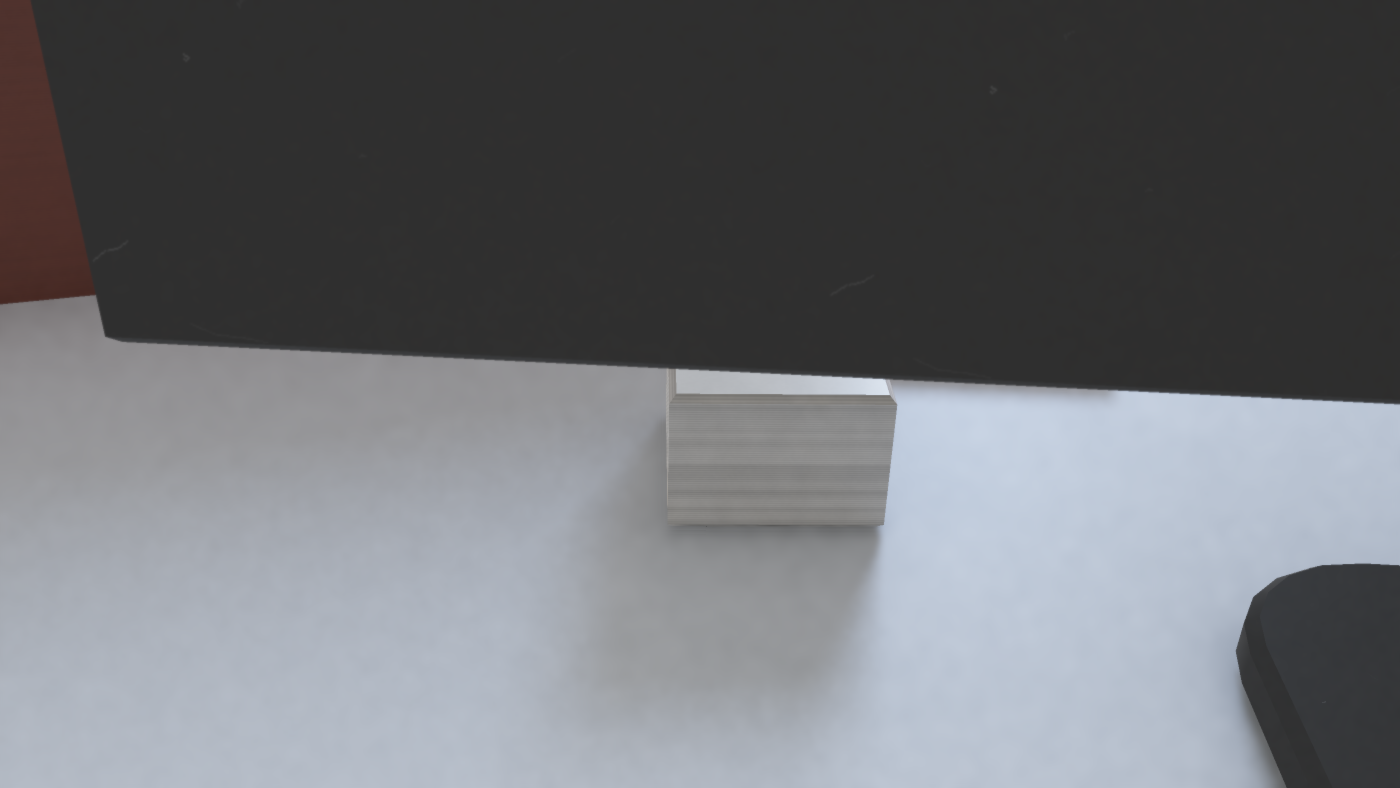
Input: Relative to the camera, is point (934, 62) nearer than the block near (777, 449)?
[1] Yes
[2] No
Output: [1] Yes
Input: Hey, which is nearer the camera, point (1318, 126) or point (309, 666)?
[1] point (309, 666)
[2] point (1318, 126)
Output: [2] point (1318, 126)
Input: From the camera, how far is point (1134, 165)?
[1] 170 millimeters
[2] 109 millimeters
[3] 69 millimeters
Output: [2] 109 millimeters
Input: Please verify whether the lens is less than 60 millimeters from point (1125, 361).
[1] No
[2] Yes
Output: [1] No
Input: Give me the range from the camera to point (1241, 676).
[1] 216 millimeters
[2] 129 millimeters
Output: [1] 216 millimeters
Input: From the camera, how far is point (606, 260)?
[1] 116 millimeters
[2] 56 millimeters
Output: [1] 116 millimeters
